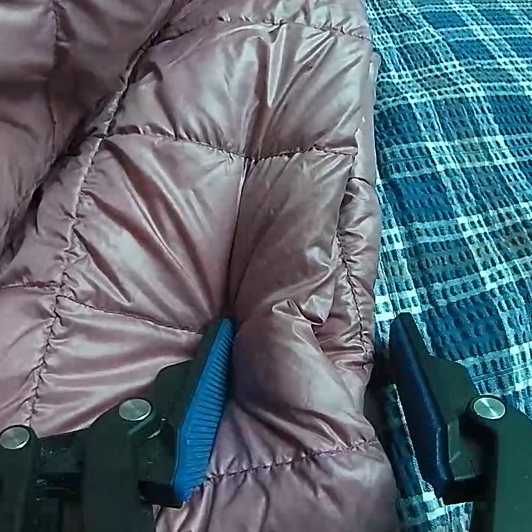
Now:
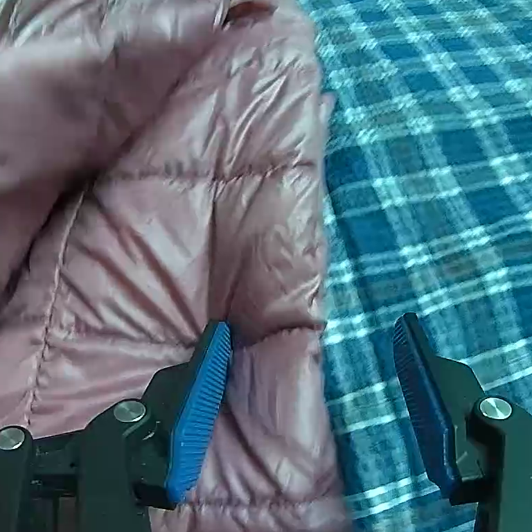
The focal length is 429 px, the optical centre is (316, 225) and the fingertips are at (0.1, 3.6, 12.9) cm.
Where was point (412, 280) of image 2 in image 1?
[470, 252]
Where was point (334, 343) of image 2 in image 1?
[386, 320]
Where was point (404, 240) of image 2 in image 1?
[460, 207]
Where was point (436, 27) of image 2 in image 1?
[478, 0]
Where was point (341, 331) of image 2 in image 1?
[391, 308]
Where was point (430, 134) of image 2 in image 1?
[481, 100]
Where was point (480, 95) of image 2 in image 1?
[529, 67]
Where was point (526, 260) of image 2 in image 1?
out of view
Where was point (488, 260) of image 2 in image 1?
out of view
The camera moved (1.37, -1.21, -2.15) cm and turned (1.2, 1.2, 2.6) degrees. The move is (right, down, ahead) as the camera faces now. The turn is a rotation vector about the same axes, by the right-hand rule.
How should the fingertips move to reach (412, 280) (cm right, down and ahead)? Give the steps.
In image 1: (470, 252)
Lens distortion: too large to triangulate
Depth ≈ 16.7 cm
Right of the camera = (x - centre x) × depth / focal length = (412 - 316) × 16.7 / 429 = 3.7 cm
Down from the camera = (y - centre y) × depth / focal length = (280 - 225) × 16.7 / 429 = 2.1 cm
From the fingertips = (right, down, depth) - fingertips = (3.7, 2.1, 16.7) - (0.1, 3.6, 12.9) = (3.6, -1.5, 3.8) cm
If I closed now, would that point be between the fingertips? no
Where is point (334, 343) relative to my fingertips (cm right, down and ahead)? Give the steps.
In image 1: (386, 320)
Lens distortion: small
Corrected for the turn = (386, 320) rotated by (-1.2, -1.2, -2.6) degrees = (382, 326)
Shift in x = 382 - 334 = 48 px
Pixels from centre = 382 - 316 = 66 px
Depth = (focal length × move right - pixels from centre × move ahead) / shift = (429 × 1.37 - 66 × (-2.15)) / 48 = (587.73 - (-141.9)) / 48 = 729.63 / 48 = 15.2 cm
Right of the camera = (x - centre x) × depth / focal length = (334 - 316) × 15.2 / 429 = 0.6 cm
Down from the camera = (y - centre y) × depth / focal length = (343 - 225) × 15.2 / 429 = 4.2 cm
From the fingertips = (right, down, depth) - fingertips = (0.6, 4.2, 15.2) - (0.1, 3.6, 12.9) = (0.5, 0.6, 2.3) cm
If I closed now, would that point be between the fingertips? no
